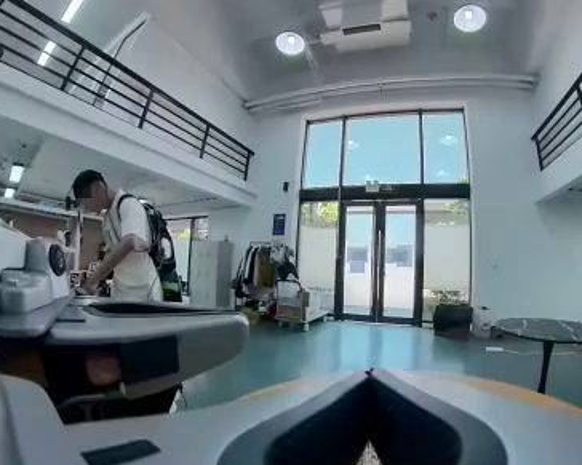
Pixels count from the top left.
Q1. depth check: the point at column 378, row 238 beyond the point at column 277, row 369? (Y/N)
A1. Y

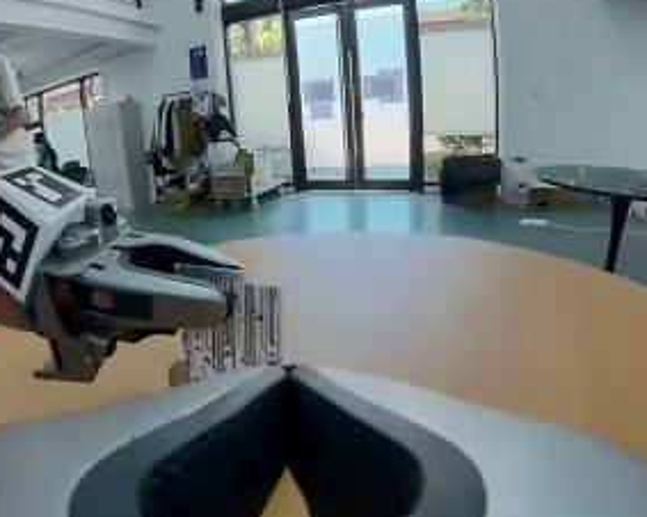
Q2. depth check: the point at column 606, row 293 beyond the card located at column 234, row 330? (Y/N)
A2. Y

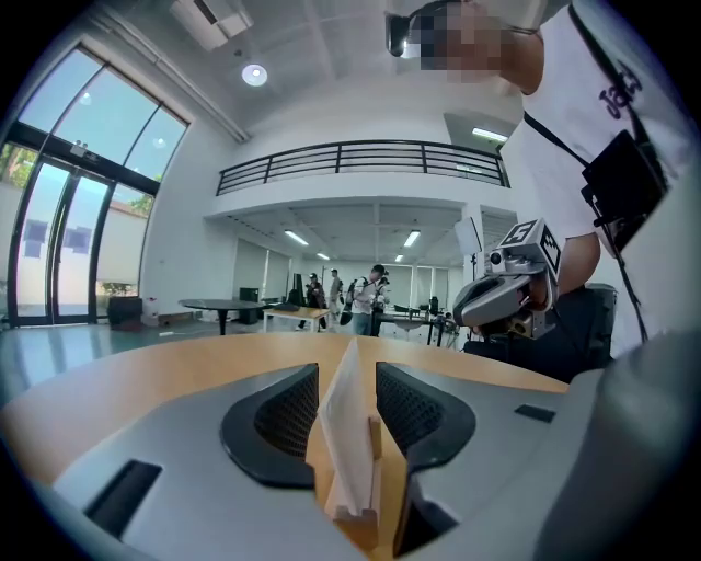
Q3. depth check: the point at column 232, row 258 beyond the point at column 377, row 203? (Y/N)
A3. Y

